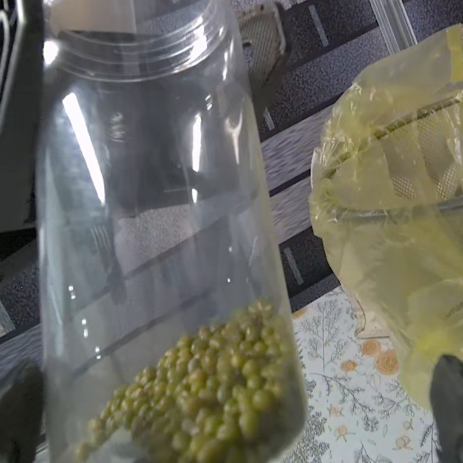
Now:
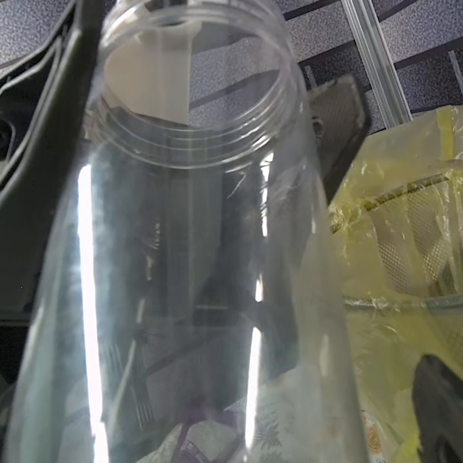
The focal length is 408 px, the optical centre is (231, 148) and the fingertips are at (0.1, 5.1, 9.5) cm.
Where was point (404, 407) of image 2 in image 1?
[417, 308]
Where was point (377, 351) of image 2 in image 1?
[390, 260]
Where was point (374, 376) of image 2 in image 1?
[389, 286]
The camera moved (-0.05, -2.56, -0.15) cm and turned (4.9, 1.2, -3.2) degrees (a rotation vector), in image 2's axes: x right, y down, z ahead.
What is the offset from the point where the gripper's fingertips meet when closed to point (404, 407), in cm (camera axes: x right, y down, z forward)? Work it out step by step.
In image 1: (417, 308)
Lens distortion: small, but non-square pixels can throw off triangulation
Depth by eye ≈ 24.1 cm
Right of the camera ≈ 10.2 cm
Down from the camera ≈ 14.3 cm
From the fingertips = (right, down, depth) − fingertips = (10.2, 14.3, 24.1) − (0.1, 5.1, 9.5) = (10.1, 9.2, 14.6) cm
Between the fingers? no
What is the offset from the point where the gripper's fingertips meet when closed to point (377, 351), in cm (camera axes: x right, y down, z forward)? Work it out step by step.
In image 1: (390, 260)
Lens distortion: small, but non-square pixels can throw off triangulation
Depth by eye ≈ 25.2 cm
Right of the camera ≈ 9.0 cm
Down from the camera ≈ 11.7 cm
From the fingertips = (right, down, depth) − fingertips = (9.0, 11.7, 25.2) − (0.1, 5.1, 9.5) = (8.9, 6.6, 15.7) cm
Between the fingers? no
